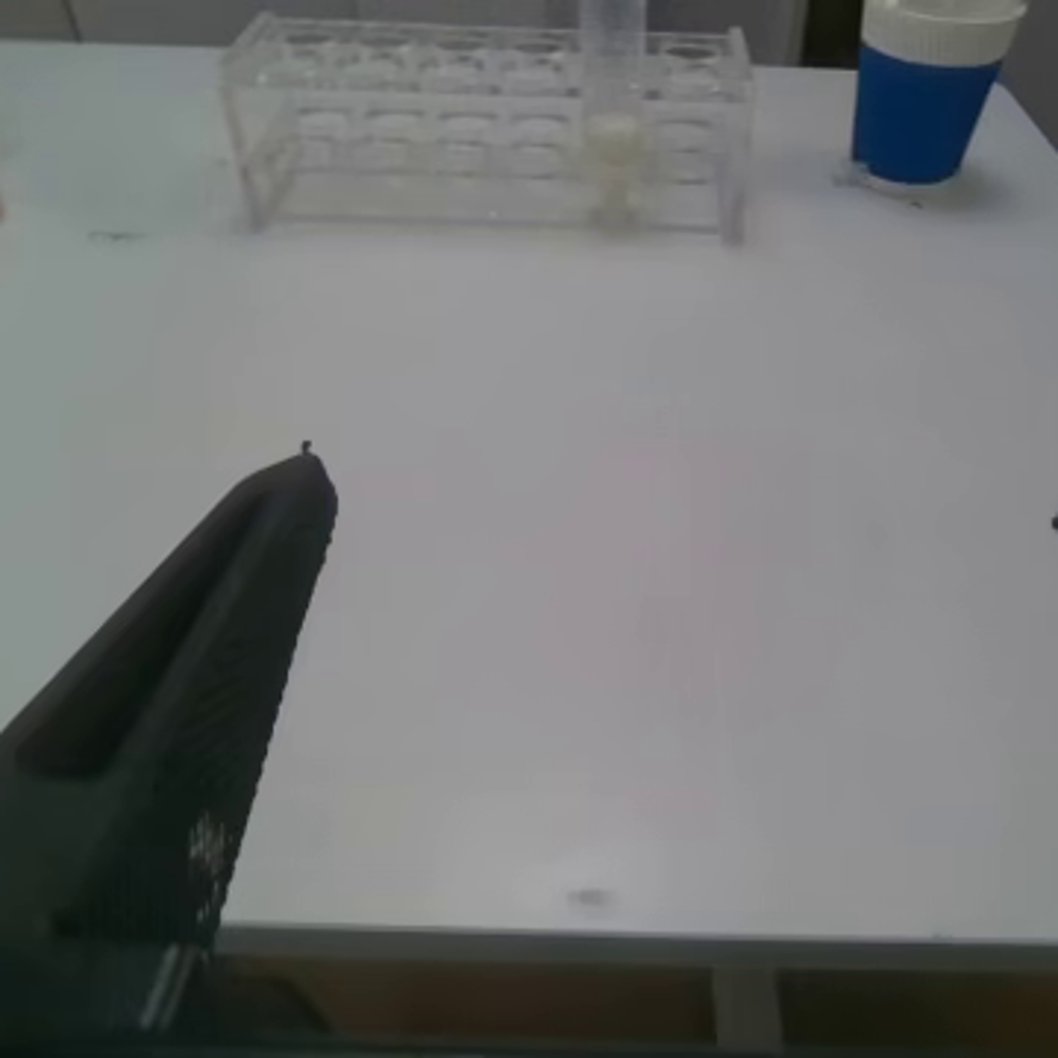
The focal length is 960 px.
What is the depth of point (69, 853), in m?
0.068
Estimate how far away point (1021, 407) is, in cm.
37.7
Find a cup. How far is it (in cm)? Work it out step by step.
Pixel: (938, 42)
Edge pixels: (859, 87), (985, 98)
Span in the image = sqrt((985 - 859)^2 + (98 - 87)^2) = 126 px
Real span ≈ 6.2 cm
Distance from the camera = focal length * real span / span in the image = 960 * 6.2 / 126 = 47.2 cm
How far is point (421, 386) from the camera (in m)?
0.374
